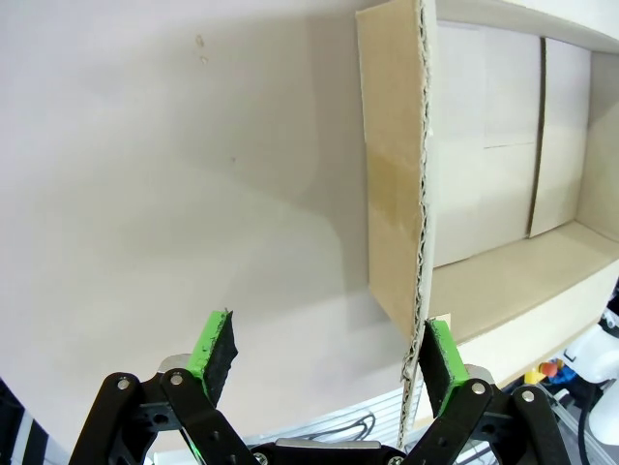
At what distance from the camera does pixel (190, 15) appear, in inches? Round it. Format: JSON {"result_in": 8}
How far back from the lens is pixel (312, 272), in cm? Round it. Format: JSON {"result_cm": 32}
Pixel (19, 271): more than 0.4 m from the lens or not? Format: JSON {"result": false}
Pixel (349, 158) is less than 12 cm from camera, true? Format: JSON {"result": false}
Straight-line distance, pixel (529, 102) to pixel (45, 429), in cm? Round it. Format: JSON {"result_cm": 69}
